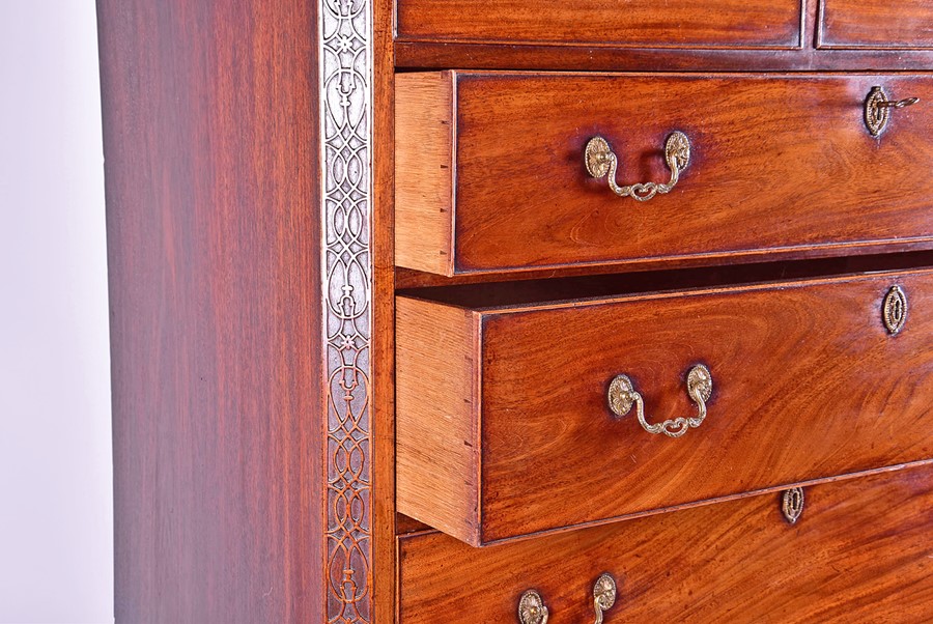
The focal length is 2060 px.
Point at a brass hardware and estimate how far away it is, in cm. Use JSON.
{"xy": [638, 191], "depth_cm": 181.7}
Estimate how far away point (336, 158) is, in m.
1.82
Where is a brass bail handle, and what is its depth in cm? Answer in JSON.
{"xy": [669, 426], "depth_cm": 186.6}
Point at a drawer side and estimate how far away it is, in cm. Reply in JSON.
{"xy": [437, 416], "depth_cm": 180.2}
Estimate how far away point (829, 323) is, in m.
1.95
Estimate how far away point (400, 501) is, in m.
1.86
